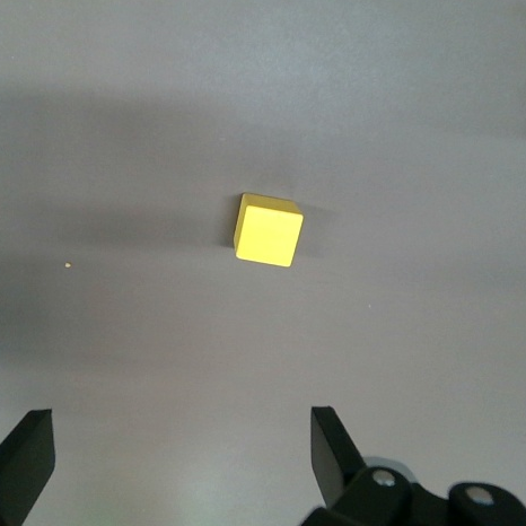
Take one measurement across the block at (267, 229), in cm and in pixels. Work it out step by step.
Actual span ≈ 5.5 cm
Edges: (236, 224), (299, 236)
Apparent span = sqrt((299 - 236)^2 + (236 - 224)^2) = 64 px
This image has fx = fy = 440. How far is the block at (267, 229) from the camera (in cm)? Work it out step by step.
Distance = focal length * actual span / apparent span = 440 * 5.5 / 64 = 37.8 cm
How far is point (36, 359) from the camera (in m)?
0.478
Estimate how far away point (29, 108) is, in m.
0.382
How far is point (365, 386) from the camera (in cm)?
48.6
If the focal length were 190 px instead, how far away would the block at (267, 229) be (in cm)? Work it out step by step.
Distance = focal length * actual span / apparent span = 190 * 5.5 / 64 = 16.3 cm
